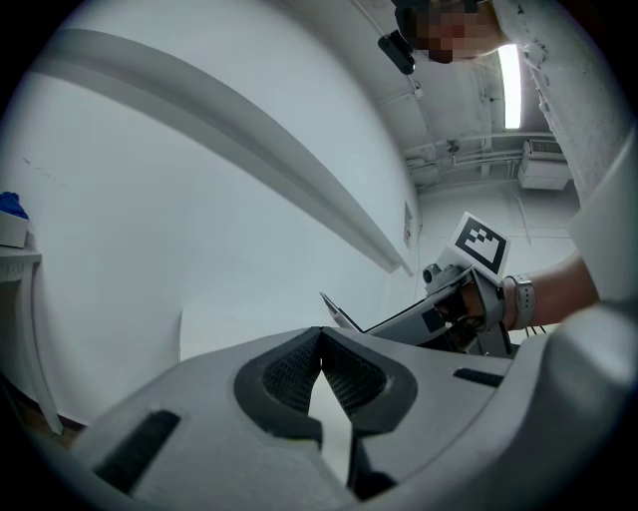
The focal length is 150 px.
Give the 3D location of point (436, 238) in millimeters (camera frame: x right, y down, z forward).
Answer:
(1851, -257, 2039)

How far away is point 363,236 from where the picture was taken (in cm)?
117.5

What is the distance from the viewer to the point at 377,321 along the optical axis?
1.488 meters

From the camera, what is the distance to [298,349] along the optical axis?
80 mm

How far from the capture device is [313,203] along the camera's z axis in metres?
0.793

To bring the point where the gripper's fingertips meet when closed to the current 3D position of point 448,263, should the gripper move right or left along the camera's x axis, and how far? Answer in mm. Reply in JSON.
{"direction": "right", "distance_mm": 132}

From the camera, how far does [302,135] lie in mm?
519

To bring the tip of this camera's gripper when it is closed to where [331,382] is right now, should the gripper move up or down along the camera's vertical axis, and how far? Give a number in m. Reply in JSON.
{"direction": "down", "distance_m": 0.038}

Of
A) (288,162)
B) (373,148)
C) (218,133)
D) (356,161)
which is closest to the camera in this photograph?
(218,133)

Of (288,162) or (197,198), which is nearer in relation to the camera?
(197,198)

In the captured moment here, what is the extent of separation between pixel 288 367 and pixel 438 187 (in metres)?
3.284

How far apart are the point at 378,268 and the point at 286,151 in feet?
4.171

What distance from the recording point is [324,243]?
85.9 centimetres

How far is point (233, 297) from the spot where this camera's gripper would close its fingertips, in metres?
0.530

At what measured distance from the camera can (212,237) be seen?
455mm

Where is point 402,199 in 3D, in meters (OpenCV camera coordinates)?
(0.963, -0.643, 1.570)

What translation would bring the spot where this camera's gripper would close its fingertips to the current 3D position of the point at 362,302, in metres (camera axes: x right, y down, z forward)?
(0.352, 0.357, 1.098)

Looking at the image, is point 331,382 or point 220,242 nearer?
point 331,382

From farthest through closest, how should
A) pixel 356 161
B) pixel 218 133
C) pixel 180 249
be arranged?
pixel 356 161, pixel 218 133, pixel 180 249

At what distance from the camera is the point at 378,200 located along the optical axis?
3.398ft

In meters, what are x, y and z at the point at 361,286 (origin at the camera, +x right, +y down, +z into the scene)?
(0.341, 0.268, 1.188)

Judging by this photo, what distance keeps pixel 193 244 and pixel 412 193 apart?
2.660m

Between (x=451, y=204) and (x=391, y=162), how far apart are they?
5.341ft

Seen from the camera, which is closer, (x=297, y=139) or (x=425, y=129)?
(x=297, y=139)

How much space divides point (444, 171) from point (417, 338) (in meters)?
3.055

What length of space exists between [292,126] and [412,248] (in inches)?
81.60

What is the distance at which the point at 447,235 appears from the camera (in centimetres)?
193.4
